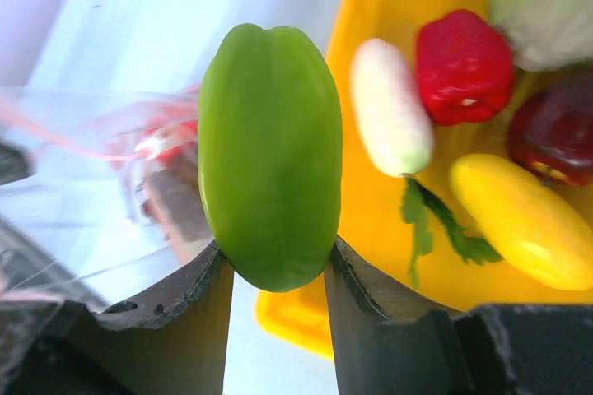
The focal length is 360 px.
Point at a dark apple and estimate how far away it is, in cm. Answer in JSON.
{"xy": [576, 123], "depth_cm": 23.1}
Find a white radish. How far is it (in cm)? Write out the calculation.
Location: (390, 107)
Opposite edges: (355, 120), (419, 96)
Size in pixels = sqrt((419 - 355)**2 + (120 - 96)**2) = 68 px
True size ~ 5.6 cm
Distance from the camera = focal length * true size / size in pixels = 360 * 5.6 / 68 = 29.6 cm
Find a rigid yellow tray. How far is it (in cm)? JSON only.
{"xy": [291, 321], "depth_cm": 30.4}
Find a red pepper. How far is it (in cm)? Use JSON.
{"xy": [463, 66], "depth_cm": 26.7}
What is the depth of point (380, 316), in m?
0.066
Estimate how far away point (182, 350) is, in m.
0.065
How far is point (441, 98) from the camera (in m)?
0.279
